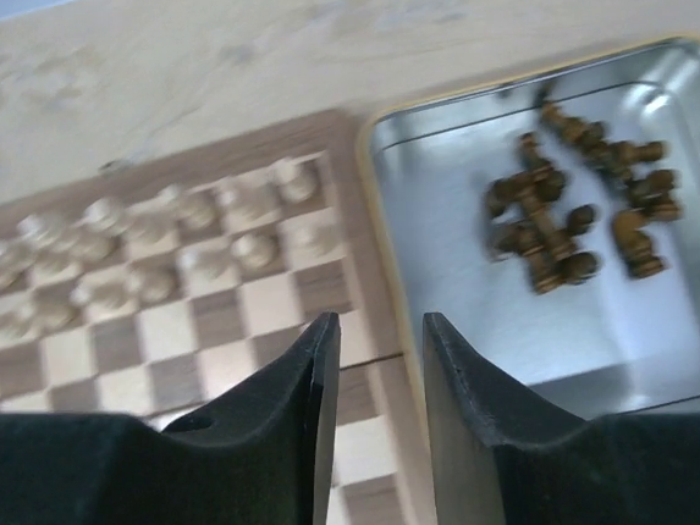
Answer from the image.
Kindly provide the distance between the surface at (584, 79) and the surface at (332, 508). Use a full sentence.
The distance of the surface at (584, 79) from the surface at (332, 508) is about 26.8 cm.
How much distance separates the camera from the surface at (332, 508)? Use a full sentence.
The scene depth at the surface at (332, 508) is 27.6 cm.
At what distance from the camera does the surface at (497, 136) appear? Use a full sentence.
In camera coordinates, the surface at (497, 136) has a depth of 31.0 cm.
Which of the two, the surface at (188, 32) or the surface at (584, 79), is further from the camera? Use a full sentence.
Looking at the surface at (188, 32) and the surface at (584, 79), the one further back is the surface at (188, 32).
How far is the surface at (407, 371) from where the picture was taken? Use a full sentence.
As far as I can tell, the surface at (407, 371) is 27.8 cm from the camera.
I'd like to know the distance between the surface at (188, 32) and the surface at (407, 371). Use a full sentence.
From the surface at (188, 32) to the surface at (407, 371) it is 26.2 cm.
